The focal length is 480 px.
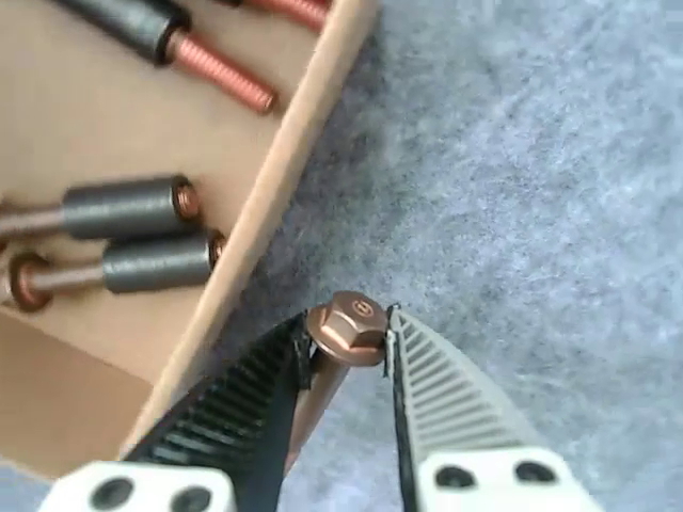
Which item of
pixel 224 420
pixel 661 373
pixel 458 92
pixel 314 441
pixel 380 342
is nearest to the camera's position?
pixel 224 420

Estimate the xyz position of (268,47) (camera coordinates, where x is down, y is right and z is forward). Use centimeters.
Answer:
(-6.1, -2.1, 14.1)

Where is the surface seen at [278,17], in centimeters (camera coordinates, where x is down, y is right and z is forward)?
(-6.8, -1.8, 13.8)

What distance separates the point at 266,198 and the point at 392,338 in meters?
0.045

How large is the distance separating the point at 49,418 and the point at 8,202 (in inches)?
2.91

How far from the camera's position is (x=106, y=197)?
141 millimetres

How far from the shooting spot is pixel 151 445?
8.2 centimetres

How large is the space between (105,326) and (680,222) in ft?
0.636

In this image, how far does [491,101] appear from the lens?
140 millimetres

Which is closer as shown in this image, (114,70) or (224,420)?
(224,420)

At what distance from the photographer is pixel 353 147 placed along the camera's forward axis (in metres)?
0.149

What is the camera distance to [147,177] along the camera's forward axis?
15.7 centimetres

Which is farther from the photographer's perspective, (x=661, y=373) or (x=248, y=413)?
(x=661, y=373)

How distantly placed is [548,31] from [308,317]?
102 mm

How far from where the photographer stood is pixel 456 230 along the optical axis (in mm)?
153

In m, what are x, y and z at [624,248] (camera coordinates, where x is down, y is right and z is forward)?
(-0.002, 0.087, 0.149)

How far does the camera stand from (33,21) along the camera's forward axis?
0.146 metres

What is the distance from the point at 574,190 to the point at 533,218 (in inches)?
0.55

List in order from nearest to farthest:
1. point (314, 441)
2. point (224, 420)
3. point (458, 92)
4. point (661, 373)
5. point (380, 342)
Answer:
point (224, 420) → point (380, 342) → point (458, 92) → point (661, 373) → point (314, 441)

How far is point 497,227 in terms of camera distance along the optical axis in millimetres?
151

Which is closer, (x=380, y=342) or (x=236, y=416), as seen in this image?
(x=236, y=416)

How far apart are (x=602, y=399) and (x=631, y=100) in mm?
98

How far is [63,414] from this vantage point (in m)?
0.159
